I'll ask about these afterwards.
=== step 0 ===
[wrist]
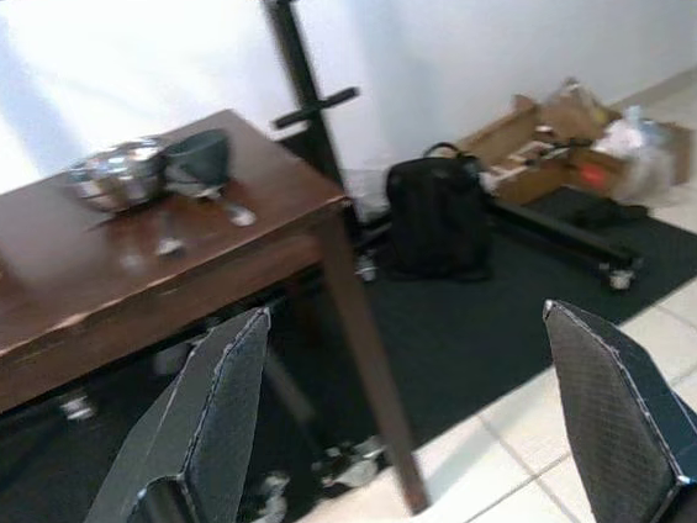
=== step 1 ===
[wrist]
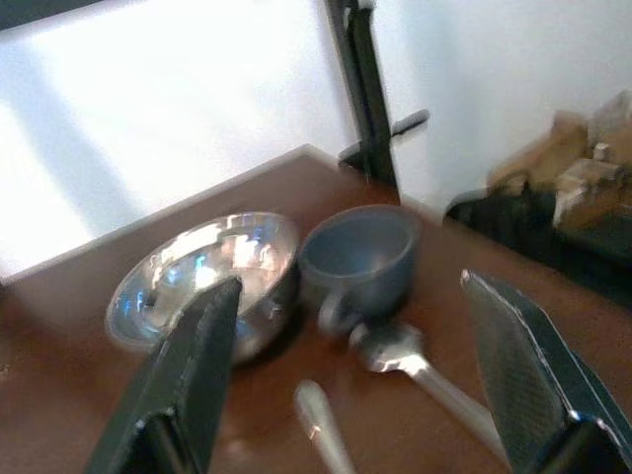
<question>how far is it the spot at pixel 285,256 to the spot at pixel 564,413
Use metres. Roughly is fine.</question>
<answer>0.27 m.</answer>
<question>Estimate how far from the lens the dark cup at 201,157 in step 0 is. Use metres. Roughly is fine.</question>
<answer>0.68 m.</answer>
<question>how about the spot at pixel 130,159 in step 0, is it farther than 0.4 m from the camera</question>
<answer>Yes.</answer>
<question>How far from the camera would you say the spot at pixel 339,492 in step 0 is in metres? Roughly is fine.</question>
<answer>0.97 m.</answer>
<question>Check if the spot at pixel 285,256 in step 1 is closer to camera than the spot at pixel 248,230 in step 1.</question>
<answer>Yes.</answer>
